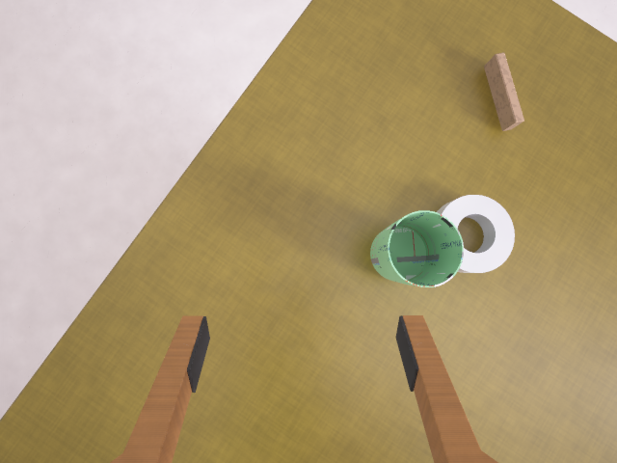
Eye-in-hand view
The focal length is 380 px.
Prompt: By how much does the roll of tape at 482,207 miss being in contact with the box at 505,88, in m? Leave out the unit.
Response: 0.068

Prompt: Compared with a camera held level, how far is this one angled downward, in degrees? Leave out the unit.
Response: 83

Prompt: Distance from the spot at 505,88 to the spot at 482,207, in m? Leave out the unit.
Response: 0.105

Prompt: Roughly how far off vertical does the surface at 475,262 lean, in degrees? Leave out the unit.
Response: 90

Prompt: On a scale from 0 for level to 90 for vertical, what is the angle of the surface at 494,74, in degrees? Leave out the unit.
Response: 90

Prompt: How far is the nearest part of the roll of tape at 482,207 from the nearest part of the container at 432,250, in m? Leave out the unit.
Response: 0.006

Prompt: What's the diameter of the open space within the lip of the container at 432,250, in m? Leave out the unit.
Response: 0.049

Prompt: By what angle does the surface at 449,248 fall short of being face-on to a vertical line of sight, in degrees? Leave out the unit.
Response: 88

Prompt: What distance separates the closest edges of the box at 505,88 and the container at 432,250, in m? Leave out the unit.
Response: 0.122

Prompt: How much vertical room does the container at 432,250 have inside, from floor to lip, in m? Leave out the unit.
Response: 0.061

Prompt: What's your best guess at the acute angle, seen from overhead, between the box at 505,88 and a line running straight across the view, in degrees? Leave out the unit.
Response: 77

